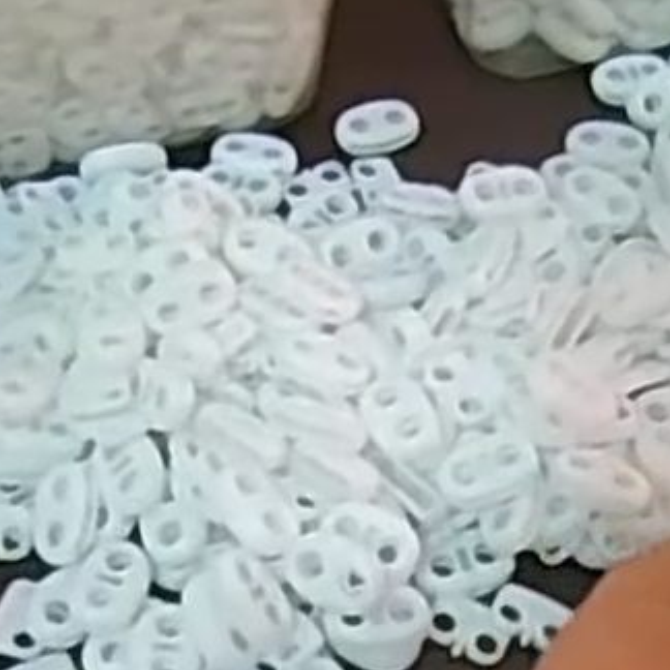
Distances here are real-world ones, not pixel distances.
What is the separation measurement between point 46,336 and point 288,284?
5.7cm

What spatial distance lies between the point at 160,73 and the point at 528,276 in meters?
0.107

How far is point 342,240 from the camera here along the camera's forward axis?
37.7 cm

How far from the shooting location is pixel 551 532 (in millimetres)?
329

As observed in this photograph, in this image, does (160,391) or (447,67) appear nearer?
(160,391)

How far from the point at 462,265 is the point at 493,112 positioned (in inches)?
2.74

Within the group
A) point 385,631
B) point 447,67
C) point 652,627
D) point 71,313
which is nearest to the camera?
point 652,627

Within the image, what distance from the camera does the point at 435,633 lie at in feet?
1.067

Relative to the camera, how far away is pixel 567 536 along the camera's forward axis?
0.329 metres

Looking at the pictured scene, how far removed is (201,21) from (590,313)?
11.9cm

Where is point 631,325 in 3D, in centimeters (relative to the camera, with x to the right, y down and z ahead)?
(7.0, -0.2, 35.6)

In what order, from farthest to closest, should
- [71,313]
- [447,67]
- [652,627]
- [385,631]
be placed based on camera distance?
[447,67] > [71,313] > [385,631] > [652,627]

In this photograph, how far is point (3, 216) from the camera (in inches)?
15.23

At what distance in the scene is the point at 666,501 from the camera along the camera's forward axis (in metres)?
0.326

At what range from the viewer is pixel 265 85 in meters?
0.406

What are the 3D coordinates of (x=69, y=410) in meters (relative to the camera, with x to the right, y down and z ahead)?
(-0.059, 0.017, 0.341)

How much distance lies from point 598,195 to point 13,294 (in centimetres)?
14.8

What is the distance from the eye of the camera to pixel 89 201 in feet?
1.258

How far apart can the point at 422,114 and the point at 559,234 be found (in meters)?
0.066

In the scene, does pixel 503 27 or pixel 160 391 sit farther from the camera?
pixel 503 27

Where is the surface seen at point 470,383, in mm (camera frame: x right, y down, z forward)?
(30, 11, 340)

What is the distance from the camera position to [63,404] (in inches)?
13.43

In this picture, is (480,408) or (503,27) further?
(503,27)
